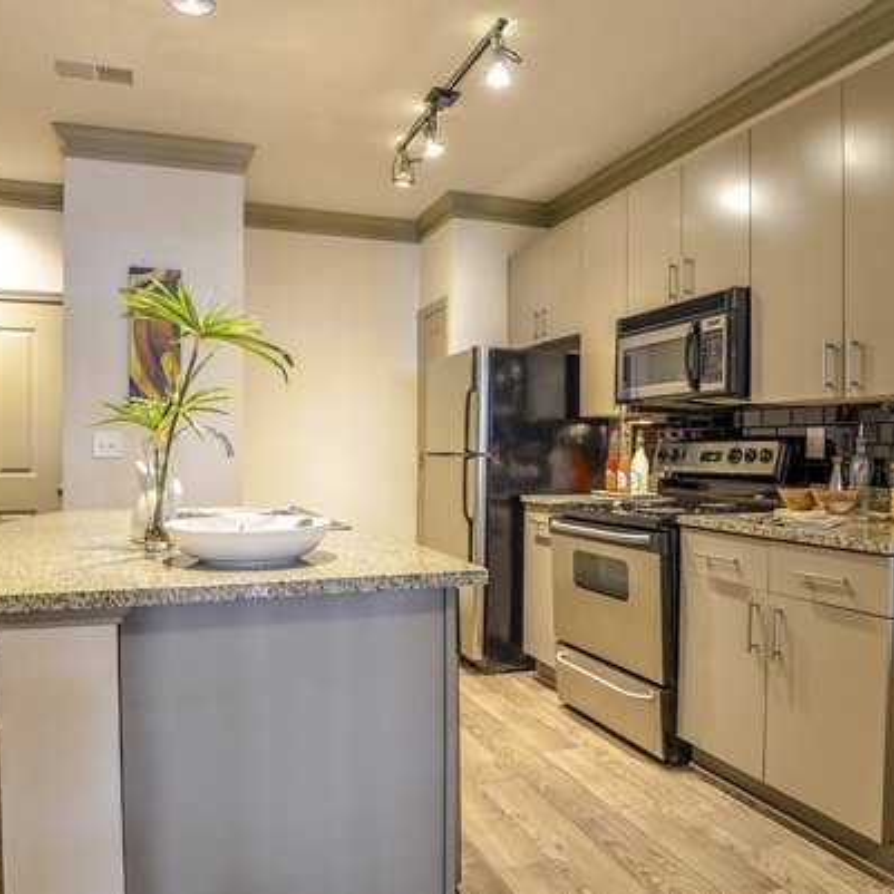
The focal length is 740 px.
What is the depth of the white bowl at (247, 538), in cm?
149.8
